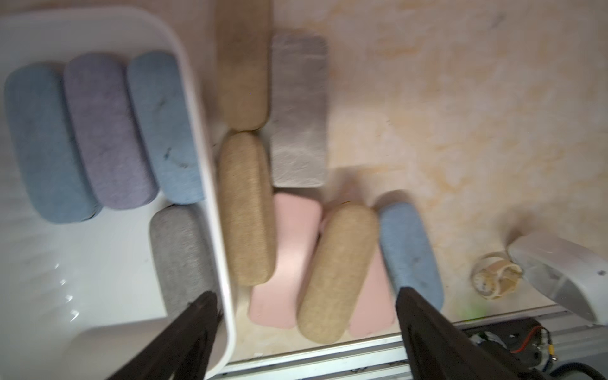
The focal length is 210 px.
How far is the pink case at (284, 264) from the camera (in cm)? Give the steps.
True size ≈ 16.2 cm
Opposite edges: (270, 326), (300, 196)
Size in pixels = √((300 - 270)² + (326 - 196)²) = 133 px
Depth = focal length × true size / size in pixels = 210 × 16.2 / 133 = 25.6 cm
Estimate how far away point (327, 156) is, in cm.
29.0
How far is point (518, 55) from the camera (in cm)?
29.5
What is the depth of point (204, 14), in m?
0.26
